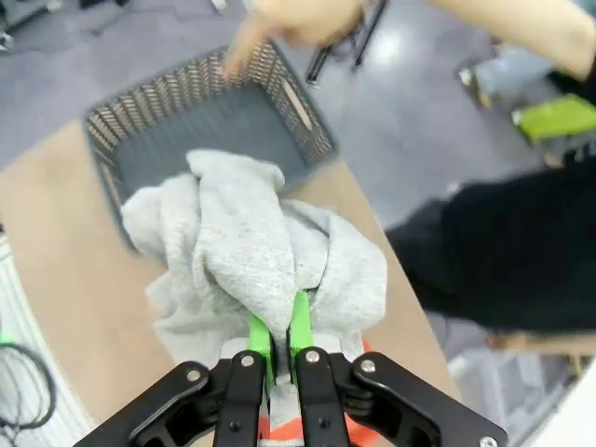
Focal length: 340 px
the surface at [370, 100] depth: 160 cm
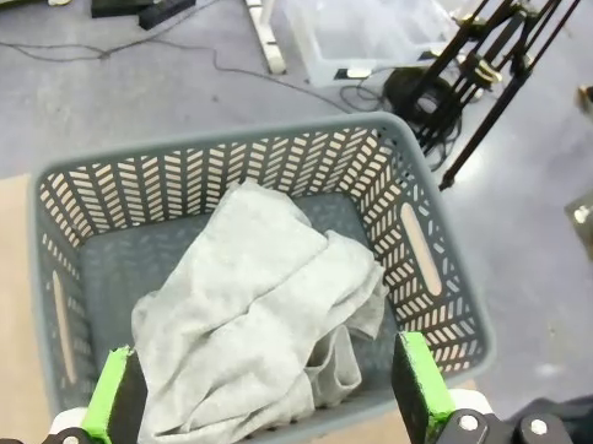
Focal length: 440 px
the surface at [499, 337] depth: 142 cm
